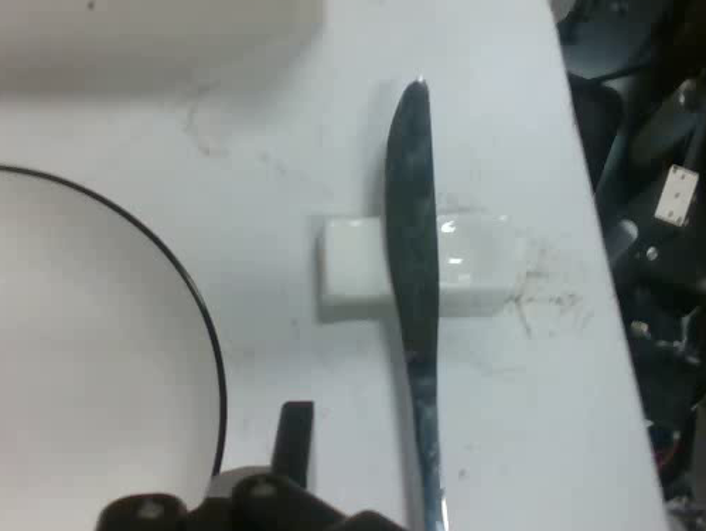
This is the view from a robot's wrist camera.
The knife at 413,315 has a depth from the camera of 309 mm.
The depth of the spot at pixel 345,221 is 312 mm.
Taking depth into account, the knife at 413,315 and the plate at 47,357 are 133 mm apart.
